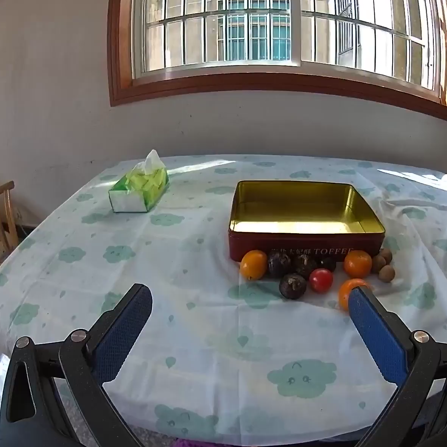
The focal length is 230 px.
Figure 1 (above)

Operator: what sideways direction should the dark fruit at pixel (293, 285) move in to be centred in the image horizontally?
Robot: Left.
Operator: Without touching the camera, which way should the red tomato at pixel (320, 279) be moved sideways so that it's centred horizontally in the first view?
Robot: Left.
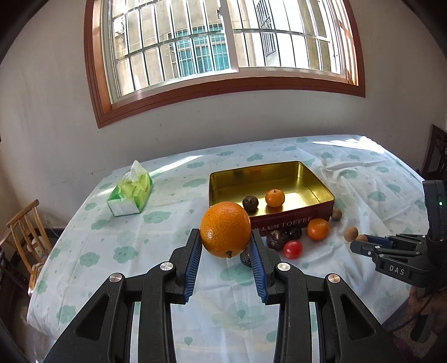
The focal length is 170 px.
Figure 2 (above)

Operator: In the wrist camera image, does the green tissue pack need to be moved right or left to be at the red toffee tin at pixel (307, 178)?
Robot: Right.
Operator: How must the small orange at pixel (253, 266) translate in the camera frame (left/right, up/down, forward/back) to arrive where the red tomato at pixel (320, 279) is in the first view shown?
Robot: 83 millimeters to the right; 16 millimeters down; 18 millimeters back.
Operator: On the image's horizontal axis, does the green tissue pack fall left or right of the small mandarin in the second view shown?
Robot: Left.
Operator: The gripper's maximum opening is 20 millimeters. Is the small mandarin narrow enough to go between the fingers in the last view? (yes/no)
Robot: No.
